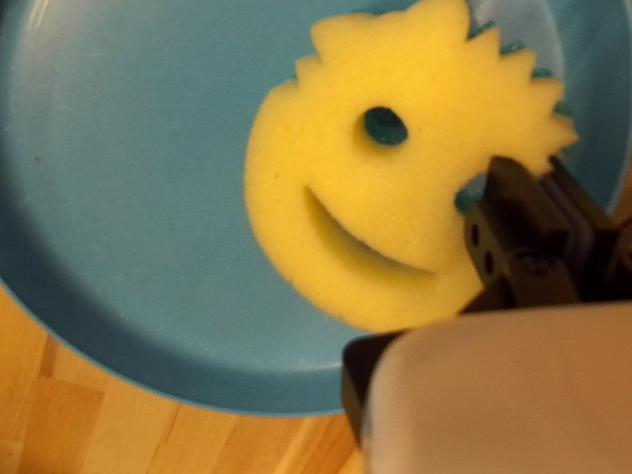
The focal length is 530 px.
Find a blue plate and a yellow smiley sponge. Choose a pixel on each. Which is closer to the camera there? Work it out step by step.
Blue plate: pixel (117, 43), depth ≈ 19.2 cm
Yellow smiley sponge: pixel (408, 103), depth ≈ 14.9 cm
Comparison: 14.9 < 19.2
Answer: yellow smiley sponge
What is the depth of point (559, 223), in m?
0.117
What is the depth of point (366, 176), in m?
0.157
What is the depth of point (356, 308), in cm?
17.1
